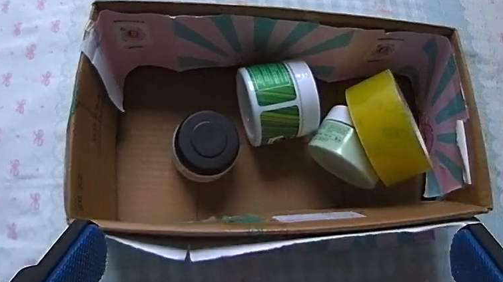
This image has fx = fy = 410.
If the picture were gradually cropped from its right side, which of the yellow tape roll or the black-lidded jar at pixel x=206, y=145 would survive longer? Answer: the black-lidded jar
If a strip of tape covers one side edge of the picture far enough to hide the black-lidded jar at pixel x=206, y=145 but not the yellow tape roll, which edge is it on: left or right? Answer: left
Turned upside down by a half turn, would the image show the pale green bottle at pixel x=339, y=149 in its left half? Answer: yes
